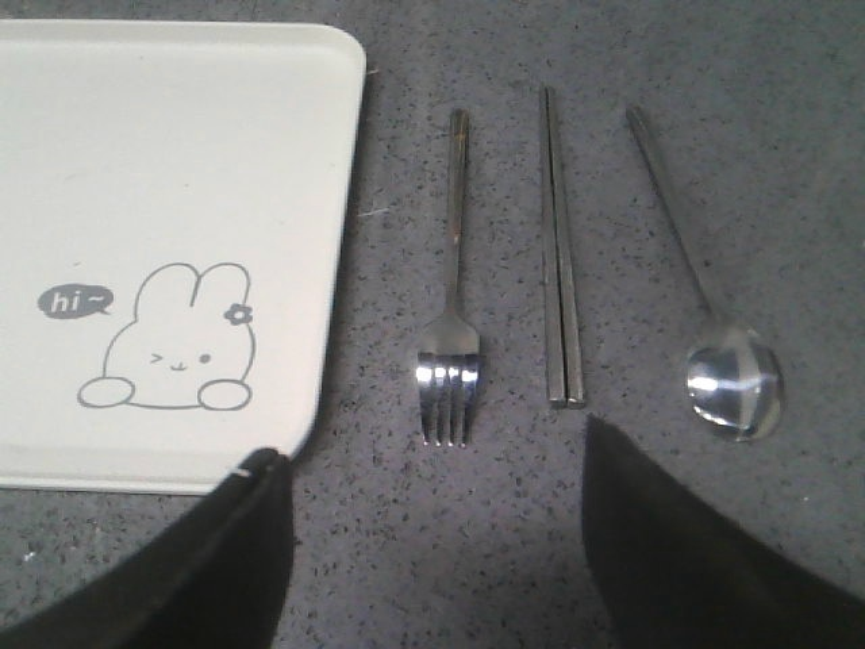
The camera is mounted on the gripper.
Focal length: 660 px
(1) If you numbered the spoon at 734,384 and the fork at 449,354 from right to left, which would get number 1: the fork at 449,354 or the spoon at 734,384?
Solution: the spoon
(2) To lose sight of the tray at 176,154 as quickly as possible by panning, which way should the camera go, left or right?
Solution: right
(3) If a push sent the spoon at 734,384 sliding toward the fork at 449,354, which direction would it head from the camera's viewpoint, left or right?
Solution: left
